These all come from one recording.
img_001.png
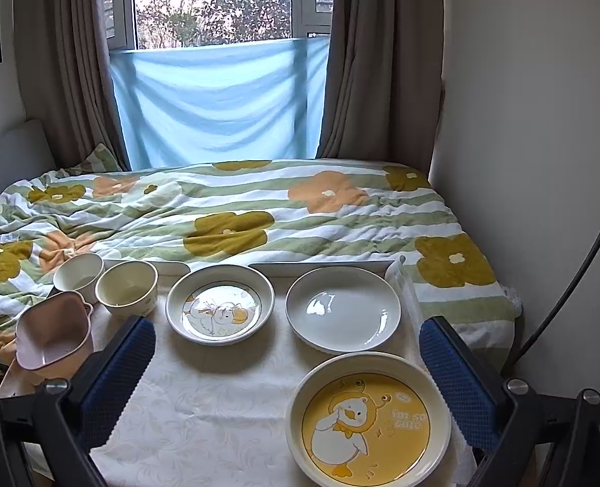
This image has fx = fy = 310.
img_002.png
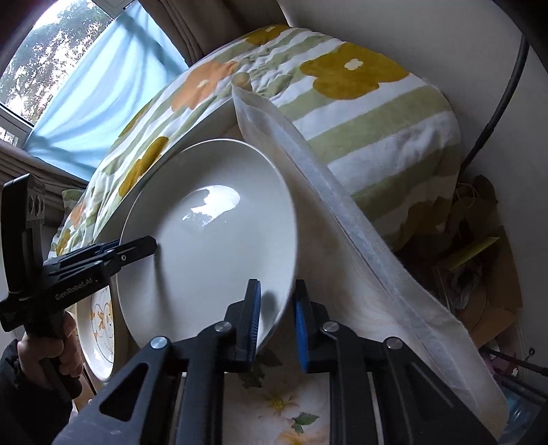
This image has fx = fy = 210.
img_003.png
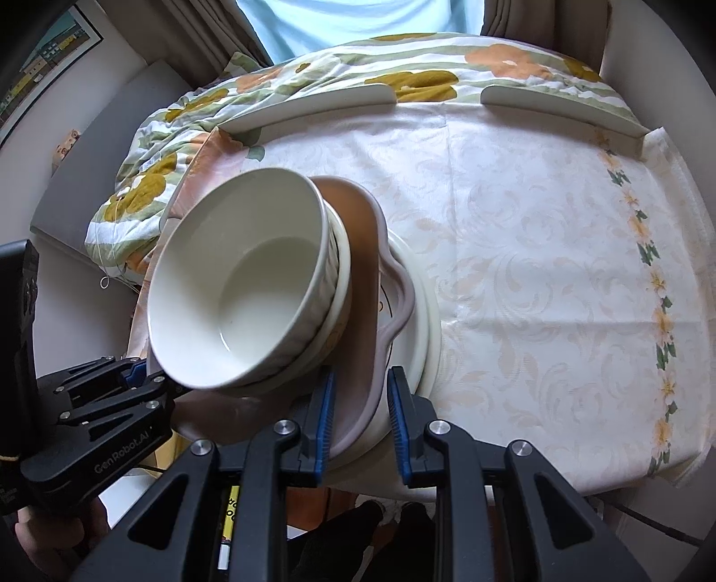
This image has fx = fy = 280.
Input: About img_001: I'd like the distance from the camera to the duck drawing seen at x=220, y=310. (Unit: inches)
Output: roughly 18.5 inches
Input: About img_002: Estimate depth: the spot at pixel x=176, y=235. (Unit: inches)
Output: roughly 6.9 inches
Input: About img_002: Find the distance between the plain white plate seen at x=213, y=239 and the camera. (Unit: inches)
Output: roughly 6.3 inches
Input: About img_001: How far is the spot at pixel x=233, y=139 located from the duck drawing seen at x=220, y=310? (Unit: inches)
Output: roughly 48.8 inches
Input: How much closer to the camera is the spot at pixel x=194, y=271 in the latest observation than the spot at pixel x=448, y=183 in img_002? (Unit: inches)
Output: 8.6 inches
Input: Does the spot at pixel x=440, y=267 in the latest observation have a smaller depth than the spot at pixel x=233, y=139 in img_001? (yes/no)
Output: yes
